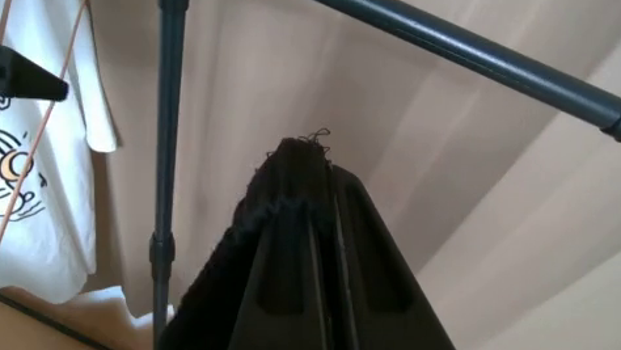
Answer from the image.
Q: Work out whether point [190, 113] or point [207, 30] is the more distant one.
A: point [190, 113]
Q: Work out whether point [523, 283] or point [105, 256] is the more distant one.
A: point [105, 256]
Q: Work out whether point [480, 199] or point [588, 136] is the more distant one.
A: point [480, 199]
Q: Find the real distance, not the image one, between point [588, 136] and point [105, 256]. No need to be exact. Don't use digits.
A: one hundred three centimetres
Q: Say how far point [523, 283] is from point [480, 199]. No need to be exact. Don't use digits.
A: twenty centimetres
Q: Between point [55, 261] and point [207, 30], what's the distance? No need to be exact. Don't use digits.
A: fifty-eight centimetres
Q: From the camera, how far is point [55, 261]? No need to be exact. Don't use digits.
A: eighty-two centimetres
